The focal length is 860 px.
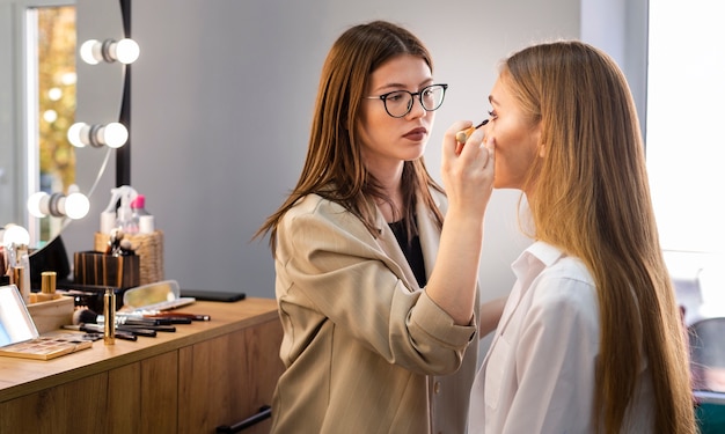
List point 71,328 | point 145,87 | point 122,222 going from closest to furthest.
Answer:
point 71,328, point 122,222, point 145,87

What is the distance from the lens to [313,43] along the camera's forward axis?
7.24ft

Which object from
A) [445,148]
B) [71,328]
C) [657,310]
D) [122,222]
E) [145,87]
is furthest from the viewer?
[145,87]

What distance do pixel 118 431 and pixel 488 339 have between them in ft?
3.15

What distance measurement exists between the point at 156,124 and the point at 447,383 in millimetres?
1231

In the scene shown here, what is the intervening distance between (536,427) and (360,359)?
17.9 inches

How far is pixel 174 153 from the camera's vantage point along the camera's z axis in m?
2.38

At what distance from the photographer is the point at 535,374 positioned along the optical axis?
103 cm

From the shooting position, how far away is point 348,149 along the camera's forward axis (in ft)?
5.02

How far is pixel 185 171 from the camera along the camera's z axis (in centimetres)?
238

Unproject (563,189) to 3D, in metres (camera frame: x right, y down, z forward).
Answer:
(0.26, -0.04, 1.12)

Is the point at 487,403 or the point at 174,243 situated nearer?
the point at 487,403

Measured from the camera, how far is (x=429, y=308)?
131 centimetres

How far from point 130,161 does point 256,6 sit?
53 centimetres

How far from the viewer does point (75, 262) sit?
1873 mm

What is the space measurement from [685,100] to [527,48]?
1.08 meters

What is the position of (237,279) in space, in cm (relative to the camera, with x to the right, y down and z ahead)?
(-34, 17, 235)

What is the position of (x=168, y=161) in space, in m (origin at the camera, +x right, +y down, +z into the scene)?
(-0.54, -0.15, 2.39)

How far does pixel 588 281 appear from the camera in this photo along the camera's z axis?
105 cm

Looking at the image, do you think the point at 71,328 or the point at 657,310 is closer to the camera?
the point at 657,310

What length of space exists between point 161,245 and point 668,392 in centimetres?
125

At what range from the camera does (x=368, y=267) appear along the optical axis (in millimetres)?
1382

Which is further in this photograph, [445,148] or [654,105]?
[654,105]
